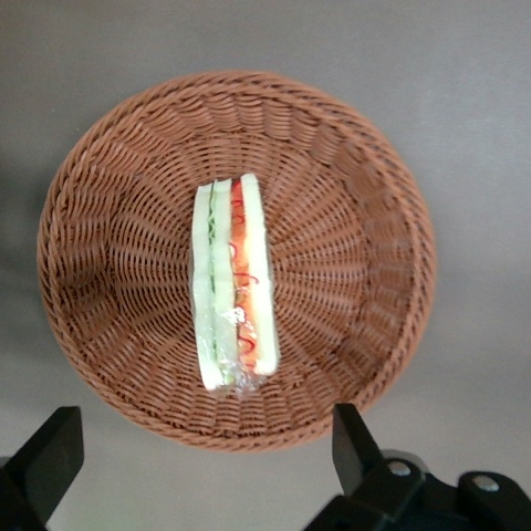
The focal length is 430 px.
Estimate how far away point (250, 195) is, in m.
0.30
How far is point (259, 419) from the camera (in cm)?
36.9
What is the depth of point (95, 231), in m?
0.34
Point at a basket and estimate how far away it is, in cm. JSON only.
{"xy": [350, 229], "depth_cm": 34.3}
